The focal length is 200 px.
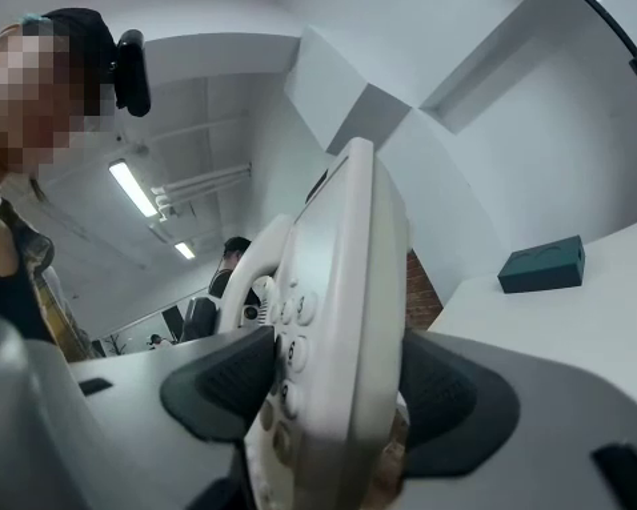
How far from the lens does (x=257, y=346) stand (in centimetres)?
8.5

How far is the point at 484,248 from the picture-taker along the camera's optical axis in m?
0.47

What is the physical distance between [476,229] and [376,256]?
1.884 feet

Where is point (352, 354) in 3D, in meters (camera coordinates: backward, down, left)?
(-0.067, 0.035, -0.011)

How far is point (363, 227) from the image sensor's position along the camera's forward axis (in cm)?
8.3

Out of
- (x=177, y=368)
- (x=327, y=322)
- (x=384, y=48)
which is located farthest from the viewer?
(x=384, y=48)

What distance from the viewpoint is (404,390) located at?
0.259 feet

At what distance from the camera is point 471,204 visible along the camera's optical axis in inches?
18.54

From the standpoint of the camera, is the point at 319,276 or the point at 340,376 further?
the point at 319,276

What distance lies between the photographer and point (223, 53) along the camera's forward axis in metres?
0.53

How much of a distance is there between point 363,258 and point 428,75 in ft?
1.96

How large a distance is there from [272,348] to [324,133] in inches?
25.89

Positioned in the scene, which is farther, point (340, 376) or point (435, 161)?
point (435, 161)

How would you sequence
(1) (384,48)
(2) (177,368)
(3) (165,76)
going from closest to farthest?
(2) (177,368) < (1) (384,48) < (3) (165,76)

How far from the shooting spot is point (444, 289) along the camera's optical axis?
0.54m

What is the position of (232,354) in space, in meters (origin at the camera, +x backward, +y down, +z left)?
(-0.067, 0.036, 0.031)

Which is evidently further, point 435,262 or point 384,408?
point 435,262

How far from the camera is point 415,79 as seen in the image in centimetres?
38.7

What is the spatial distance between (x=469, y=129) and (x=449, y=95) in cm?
10.3

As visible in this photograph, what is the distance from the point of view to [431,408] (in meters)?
0.06

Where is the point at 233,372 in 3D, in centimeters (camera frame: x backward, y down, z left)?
(-6.7, 4.4, 3.1)

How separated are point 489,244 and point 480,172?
199 mm

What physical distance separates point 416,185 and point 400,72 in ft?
1.13
